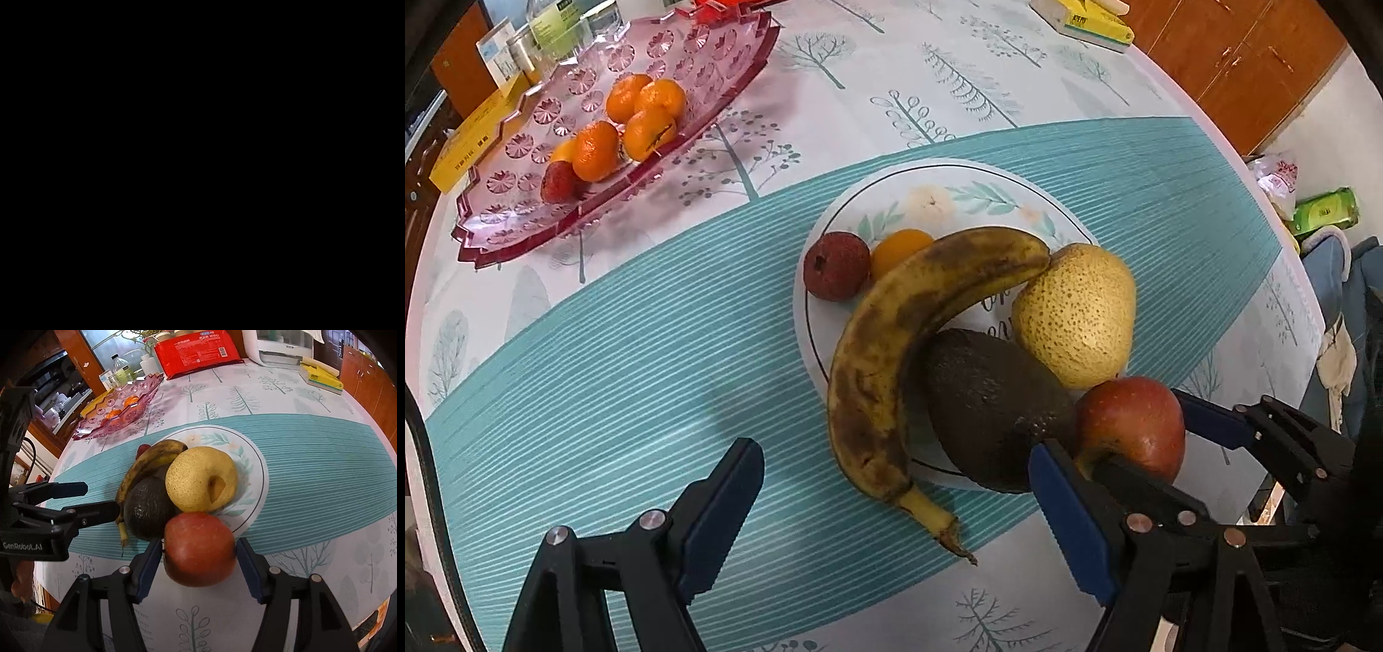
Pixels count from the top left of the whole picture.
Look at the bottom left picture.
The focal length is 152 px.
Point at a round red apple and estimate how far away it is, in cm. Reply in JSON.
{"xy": [200, 549], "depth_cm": 10.0}
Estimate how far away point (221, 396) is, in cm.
27.6
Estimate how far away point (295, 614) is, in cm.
10.2
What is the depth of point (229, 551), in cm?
10.7
